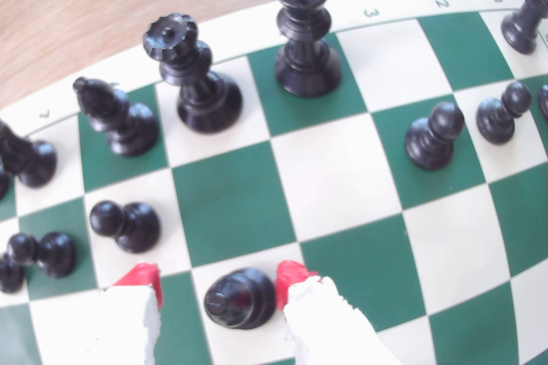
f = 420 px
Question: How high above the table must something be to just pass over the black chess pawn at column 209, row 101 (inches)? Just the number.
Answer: 2.1

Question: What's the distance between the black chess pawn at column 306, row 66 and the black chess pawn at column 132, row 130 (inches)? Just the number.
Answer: 2.6

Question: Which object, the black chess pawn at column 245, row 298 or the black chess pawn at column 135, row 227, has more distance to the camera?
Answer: black chess pawn at column 135, row 227

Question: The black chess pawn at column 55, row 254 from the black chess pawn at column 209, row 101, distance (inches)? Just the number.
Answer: 3.2

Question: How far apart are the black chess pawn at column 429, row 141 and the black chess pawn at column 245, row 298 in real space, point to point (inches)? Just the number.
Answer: 3.1

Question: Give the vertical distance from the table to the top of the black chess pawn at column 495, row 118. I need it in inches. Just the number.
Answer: 1.2

